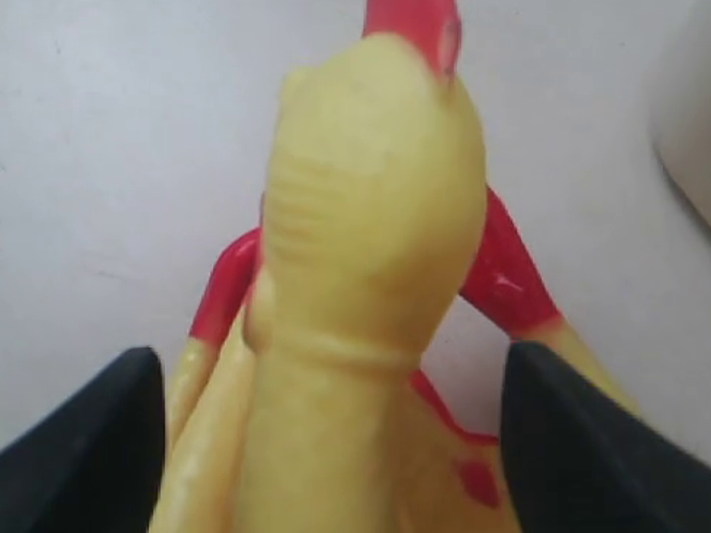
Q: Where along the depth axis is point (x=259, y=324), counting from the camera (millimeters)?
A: 114
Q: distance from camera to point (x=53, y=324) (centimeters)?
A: 23.1
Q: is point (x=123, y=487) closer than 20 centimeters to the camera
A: Yes
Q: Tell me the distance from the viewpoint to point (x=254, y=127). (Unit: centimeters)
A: 25.4
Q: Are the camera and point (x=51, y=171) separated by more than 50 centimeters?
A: No
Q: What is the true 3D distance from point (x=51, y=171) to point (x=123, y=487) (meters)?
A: 0.177
